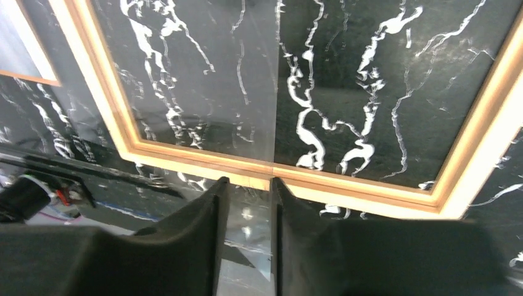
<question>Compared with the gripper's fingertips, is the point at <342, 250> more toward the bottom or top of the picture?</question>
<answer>bottom</answer>
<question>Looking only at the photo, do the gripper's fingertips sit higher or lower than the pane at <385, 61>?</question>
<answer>lower</answer>
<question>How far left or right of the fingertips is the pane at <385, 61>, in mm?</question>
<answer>right 91 mm</answer>
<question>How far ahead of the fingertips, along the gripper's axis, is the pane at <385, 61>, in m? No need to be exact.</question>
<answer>0.08 m</answer>
